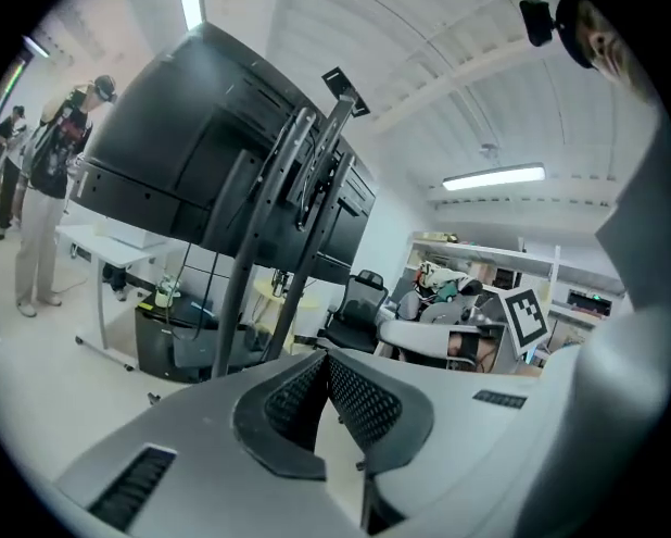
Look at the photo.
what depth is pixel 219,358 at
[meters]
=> 0.407 m
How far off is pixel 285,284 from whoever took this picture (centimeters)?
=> 115.9 cm
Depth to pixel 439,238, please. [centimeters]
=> 226.4 cm
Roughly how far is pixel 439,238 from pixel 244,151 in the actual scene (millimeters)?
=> 2656 mm
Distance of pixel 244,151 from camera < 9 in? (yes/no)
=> No
